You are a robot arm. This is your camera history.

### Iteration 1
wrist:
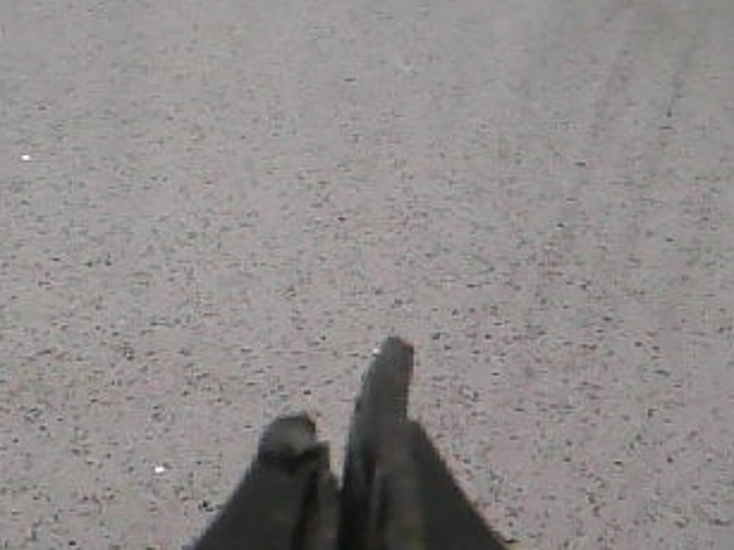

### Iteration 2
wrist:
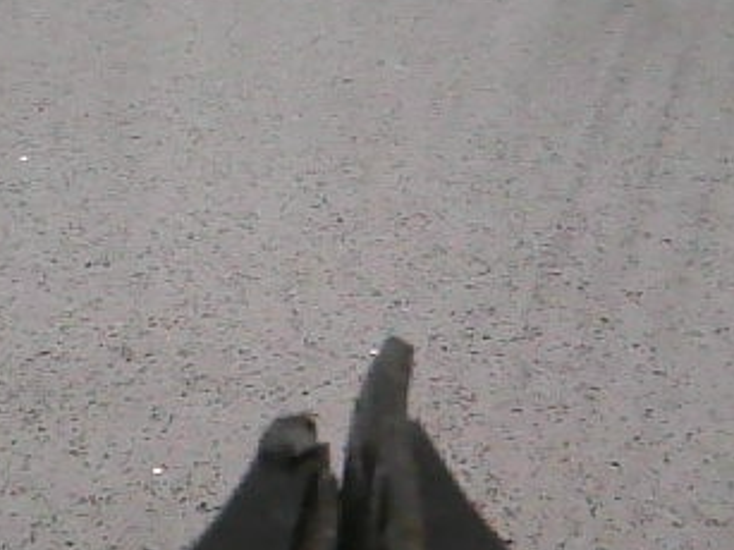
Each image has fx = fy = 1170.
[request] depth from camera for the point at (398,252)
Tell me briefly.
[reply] I'd say 48.4 centimeters.
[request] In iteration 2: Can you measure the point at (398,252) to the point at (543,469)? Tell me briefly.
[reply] Looks like 13.8 centimeters.
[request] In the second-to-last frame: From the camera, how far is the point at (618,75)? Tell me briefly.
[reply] Its depth is about 65.5 centimeters.
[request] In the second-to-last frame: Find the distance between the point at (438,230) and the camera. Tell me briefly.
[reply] Depth: 49.8 centimeters.
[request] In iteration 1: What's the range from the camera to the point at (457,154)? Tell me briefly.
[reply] Around 56.1 centimeters.
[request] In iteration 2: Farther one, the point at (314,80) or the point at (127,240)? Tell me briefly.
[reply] The point at (314,80) is further.
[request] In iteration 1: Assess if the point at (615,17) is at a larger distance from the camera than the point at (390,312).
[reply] Yes
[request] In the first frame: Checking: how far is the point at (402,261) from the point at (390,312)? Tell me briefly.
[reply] Just about 3.6 centimeters.
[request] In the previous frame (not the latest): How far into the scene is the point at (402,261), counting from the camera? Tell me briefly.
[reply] Maybe 47.5 centimeters.
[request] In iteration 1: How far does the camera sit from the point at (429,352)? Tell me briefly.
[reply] That's 42.3 centimeters.
